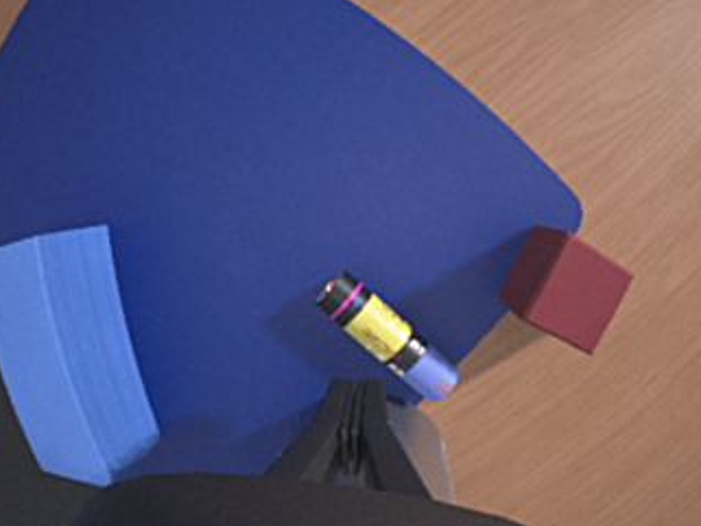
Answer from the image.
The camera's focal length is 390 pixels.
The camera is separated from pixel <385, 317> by 15 cm.
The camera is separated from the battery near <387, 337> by 15 cm.
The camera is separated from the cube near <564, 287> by 12 cm.
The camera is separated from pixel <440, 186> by 15 cm.
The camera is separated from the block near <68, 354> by 13 cm.
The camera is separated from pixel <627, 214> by 15 cm.
